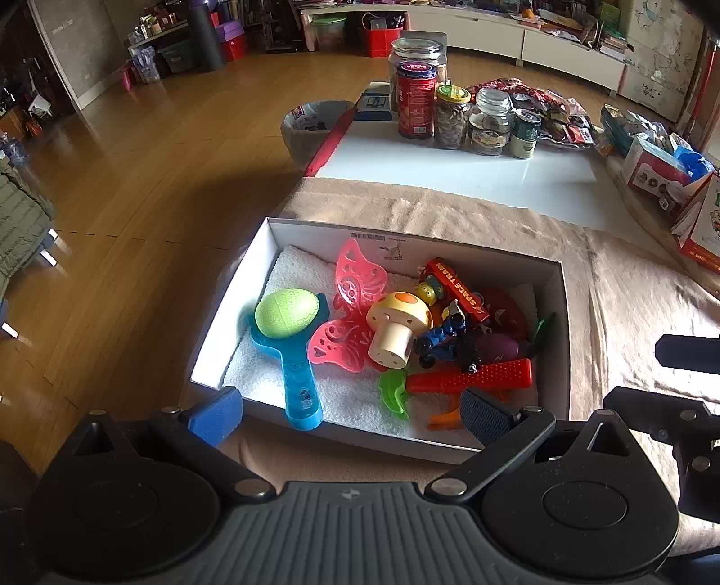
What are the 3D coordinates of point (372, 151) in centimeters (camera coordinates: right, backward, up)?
(4.6, -60.5, 31.3)

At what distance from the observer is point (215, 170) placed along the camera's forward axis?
43.65 inches

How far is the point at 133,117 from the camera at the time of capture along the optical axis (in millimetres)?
1631

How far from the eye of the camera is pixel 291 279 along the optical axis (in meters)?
0.39

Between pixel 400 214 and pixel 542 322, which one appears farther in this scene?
pixel 400 214

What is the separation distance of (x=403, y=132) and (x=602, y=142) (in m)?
0.48

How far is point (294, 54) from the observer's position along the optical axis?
69.56 inches

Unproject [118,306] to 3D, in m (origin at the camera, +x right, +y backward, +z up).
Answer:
(-0.706, -0.846, 0.012)

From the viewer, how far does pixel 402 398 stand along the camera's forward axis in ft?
1.02

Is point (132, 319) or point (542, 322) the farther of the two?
point (132, 319)

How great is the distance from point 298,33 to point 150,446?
2.64 meters

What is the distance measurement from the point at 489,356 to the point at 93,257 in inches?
51.97

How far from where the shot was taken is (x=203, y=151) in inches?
47.16

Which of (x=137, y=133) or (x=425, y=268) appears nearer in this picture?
(x=425, y=268)

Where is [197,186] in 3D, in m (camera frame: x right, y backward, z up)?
(-0.553, -1.072, 0.452)

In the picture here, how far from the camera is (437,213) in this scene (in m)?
0.49

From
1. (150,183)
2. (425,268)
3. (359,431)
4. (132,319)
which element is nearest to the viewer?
(359,431)

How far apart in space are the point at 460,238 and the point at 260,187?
76.7 centimetres

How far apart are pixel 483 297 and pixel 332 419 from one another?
0.20m

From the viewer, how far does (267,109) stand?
4.328 ft

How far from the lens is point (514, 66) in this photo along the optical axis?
4.814 feet

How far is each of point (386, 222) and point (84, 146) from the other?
246.9 cm

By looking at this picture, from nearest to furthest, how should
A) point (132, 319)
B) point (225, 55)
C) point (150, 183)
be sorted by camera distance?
1. point (132, 319)
2. point (150, 183)
3. point (225, 55)
